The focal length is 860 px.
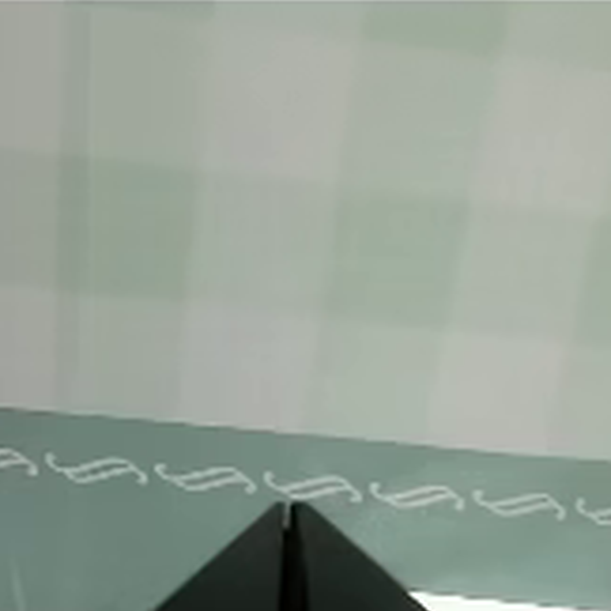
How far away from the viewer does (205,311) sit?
0.272m

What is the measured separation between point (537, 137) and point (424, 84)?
0.038 m

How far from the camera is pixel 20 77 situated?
0.246 meters

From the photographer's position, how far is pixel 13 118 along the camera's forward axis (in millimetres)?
249

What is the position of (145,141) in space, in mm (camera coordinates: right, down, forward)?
(-47, -48, 254)

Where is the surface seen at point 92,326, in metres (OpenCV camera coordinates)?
(-0.067, 0.007, 0.270)

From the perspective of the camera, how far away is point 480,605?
318 mm

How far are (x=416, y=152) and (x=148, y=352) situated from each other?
10.4cm

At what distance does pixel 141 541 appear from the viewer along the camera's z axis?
0.974 ft

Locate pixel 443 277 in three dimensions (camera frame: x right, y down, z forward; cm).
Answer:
(4.3, -0.9, 27.6)

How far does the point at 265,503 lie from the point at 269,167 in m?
0.116

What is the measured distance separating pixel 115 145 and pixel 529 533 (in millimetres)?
196

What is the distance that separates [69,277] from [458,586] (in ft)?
0.584

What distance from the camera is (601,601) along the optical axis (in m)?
0.322

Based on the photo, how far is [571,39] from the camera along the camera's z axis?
0.257m

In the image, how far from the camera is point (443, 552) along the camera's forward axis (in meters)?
0.309

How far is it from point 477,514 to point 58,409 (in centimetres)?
15.0

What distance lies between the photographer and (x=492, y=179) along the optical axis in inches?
10.54
